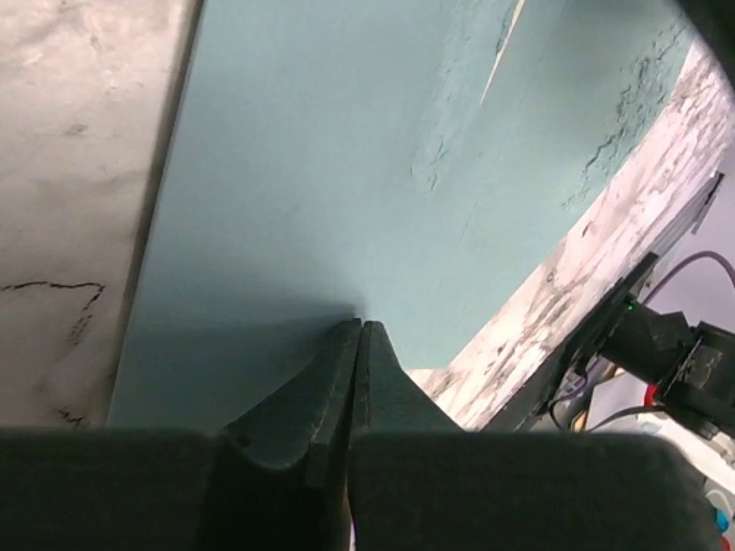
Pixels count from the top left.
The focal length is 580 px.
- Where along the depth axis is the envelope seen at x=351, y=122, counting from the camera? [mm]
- Somewhere near 107mm.
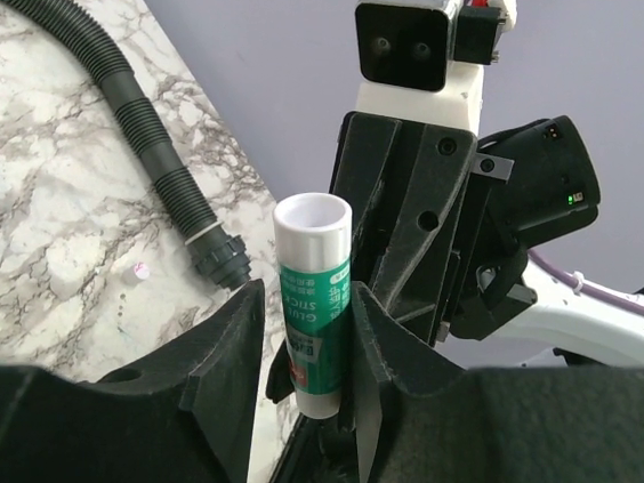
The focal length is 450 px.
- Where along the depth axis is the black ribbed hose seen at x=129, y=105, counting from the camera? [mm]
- Somewhere near 544mm.
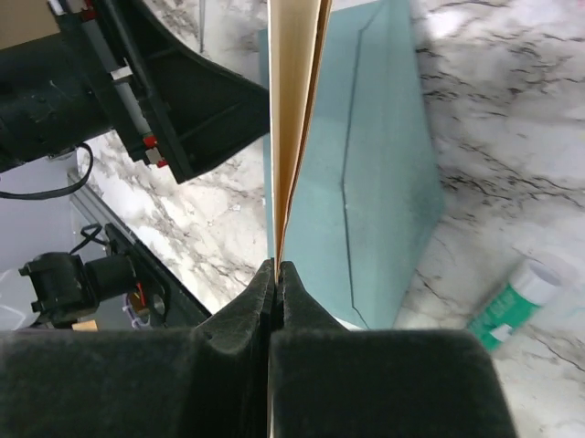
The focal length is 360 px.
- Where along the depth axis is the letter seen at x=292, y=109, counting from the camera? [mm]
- Somewhere near 99mm.
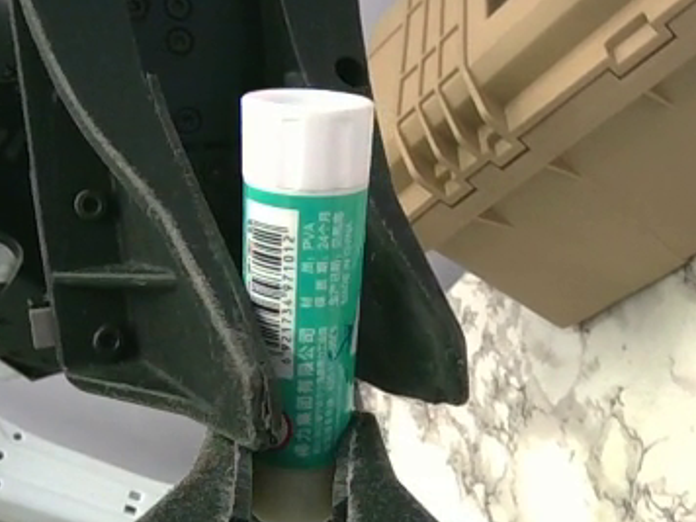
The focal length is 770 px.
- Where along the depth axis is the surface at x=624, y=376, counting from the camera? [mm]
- Somewhere near 516mm.
